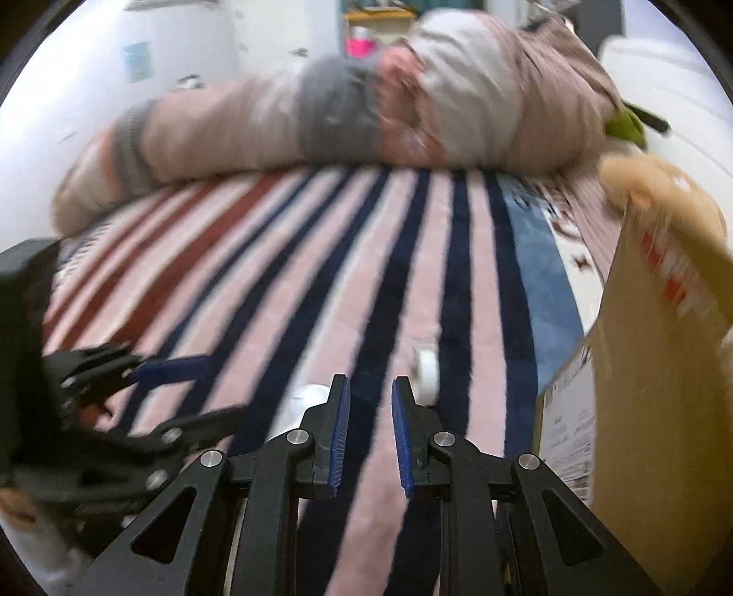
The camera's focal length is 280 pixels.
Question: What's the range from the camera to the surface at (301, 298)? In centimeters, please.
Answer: 28 cm.

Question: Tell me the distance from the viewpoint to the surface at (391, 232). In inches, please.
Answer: 14 in.

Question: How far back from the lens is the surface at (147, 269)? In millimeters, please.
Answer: 334 mm.

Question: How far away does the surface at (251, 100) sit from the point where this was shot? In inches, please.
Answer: 16 in.

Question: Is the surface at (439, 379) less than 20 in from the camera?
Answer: Yes.

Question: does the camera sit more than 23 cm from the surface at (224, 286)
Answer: Yes.

